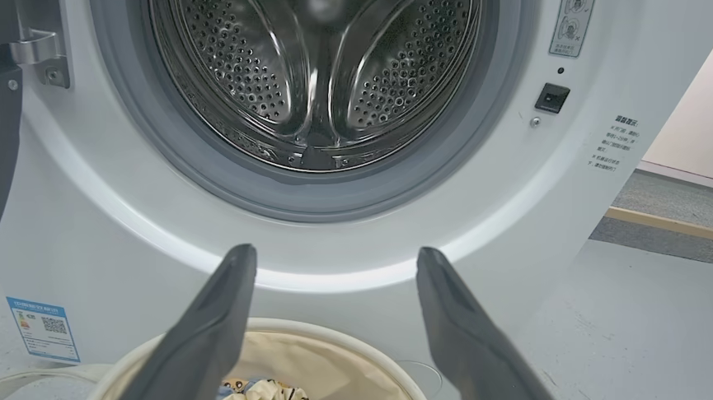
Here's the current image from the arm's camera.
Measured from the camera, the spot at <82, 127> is 13.8 in away.
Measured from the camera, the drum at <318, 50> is 26.3 in away.
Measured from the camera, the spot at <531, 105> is 13.7 in away.
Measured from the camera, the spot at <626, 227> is 47.2 in away.
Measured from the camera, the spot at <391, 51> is 26.3 in away.
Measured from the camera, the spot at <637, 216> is 46.1 in away.
